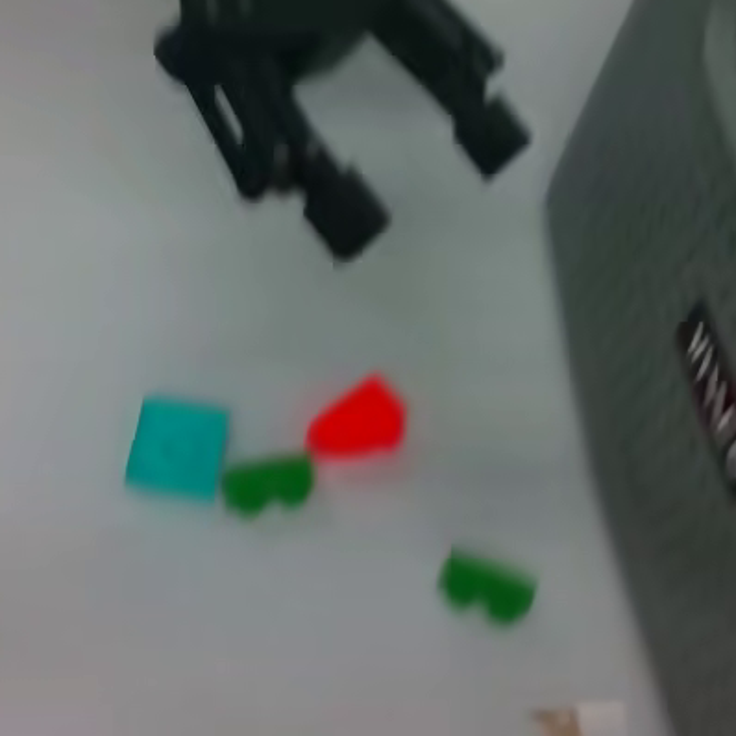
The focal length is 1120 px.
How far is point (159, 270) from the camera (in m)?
0.440
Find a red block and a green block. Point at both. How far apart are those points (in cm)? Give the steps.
Red block: at (363, 422), depth ≈ 40.9 cm
Green block: at (474, 579), depth ≈ 38.8 cm
Difference in the image plane ≈ 6.4 cm
Depth difference = 40.9 − 38.8 = 2.1 cm
Distance = √(difference in the image plane² + depth difference²) = √(6.4² + 2.1²) = 6.7 cm
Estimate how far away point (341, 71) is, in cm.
50.0
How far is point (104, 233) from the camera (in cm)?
44.4
